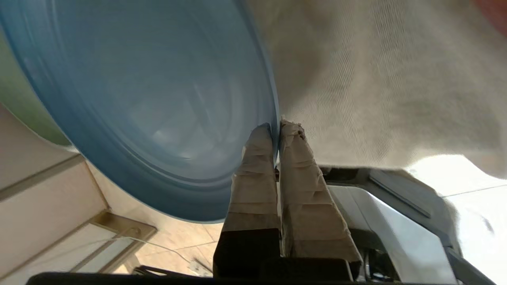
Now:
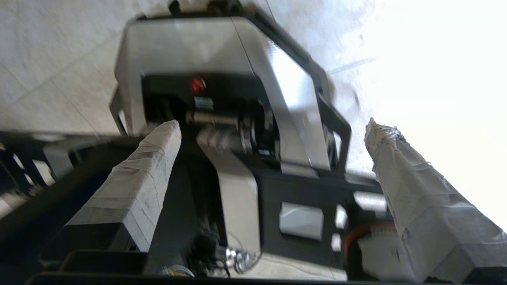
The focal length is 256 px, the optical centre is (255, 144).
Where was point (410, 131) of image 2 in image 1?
out of view
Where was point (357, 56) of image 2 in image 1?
[482, 180]
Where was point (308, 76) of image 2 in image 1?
[433, 235]
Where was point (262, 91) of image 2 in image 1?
[380, 244]
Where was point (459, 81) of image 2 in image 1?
out of view
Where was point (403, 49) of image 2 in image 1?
out of view
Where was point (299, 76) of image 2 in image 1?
[422, 235]
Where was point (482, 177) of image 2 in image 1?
out of view
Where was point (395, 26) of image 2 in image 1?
out of view
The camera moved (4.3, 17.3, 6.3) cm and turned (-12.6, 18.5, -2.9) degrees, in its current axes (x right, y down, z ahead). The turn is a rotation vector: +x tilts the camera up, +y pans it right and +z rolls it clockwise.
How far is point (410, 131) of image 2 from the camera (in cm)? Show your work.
In image 1: out of view, so can't triangulate
Depth by eye ~ 67.8 cm
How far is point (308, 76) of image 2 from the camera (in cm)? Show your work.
In image 1: (433, 235)
Lens distortion: small
With the camera's turn undone = (433, 235) rotated by (12.6, -18.5, 2.9) degrees = (322, 172)
Parallax in y = 172 - 76 = 96 px
Pixels from centre = 172 - 144 = 28 px
Depth = (focal length * move down - pixels from centre * move ahead) / parallax = (256 * 17.3 - 28 * 6.3) / 96 = (4428.8 - 176.4) / 96 = 4252.4 / 96 = 44.3 cm
